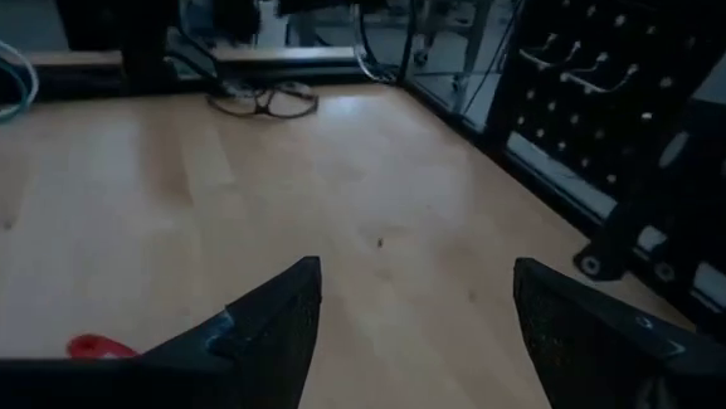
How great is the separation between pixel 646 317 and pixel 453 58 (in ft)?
11.60

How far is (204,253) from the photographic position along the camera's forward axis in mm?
327

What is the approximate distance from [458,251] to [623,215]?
13.3 cm

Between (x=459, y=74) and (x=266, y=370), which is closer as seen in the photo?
(x=266, y=370)

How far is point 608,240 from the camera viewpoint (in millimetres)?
288

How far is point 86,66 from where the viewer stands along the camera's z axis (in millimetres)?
550

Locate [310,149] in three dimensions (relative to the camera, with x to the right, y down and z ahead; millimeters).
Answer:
(-61, -65, 478)

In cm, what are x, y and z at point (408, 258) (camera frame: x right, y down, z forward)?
(3.9, 4.6, 34.8)

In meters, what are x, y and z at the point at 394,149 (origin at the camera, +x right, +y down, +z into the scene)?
(0.039, -0.068, 0.501)

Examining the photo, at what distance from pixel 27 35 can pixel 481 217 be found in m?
3.26

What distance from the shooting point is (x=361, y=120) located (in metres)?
0.56

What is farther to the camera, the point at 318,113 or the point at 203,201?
the point at 318,113

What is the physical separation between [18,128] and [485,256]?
49.6 centimetres

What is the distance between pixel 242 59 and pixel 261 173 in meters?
0.31

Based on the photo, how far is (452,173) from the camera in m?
0.47

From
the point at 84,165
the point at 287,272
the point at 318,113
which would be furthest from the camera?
the point at 318,113

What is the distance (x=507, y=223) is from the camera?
403 millimetres

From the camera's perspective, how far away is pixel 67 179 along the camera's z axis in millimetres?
383

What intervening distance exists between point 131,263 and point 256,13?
20.4cm

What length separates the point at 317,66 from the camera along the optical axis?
662mm

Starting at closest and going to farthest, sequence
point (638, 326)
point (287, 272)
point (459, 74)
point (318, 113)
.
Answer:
point (638, 326), point (287, 272), point (318, 113), point (459, 74)

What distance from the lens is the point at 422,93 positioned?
2.049 ft

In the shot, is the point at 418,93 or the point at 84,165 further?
the point at 418,93
